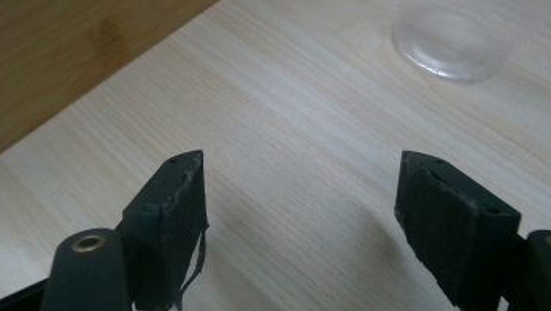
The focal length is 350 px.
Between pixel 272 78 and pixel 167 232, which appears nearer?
pixel 167 232

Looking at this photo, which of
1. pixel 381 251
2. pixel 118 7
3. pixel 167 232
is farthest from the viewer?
pixel 118 7

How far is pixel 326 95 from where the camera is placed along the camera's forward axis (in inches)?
5.48

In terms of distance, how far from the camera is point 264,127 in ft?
0.433

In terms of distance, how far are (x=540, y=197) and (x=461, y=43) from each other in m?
0.060

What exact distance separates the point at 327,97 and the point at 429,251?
76 millimetres

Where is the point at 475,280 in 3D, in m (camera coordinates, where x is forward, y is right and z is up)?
(0.068, 0.039, -0.024)

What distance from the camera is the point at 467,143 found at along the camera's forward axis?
0.416 feet

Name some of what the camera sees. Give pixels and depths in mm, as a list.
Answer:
- box [37, 32]: 111 mm
- cup [450, 42]: 128 mm

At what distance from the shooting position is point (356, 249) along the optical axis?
10.8cm

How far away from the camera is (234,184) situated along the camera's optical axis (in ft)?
0.396

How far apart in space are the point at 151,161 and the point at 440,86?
118 mm

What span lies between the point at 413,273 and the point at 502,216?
47 millimetres

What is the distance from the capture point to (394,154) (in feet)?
0.410

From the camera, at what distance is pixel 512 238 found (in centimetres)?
6.5

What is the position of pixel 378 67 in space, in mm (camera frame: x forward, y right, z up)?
(147, 44, 38)

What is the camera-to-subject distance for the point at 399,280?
0.103 meters

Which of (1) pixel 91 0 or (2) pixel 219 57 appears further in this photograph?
(2) pixel 219 57
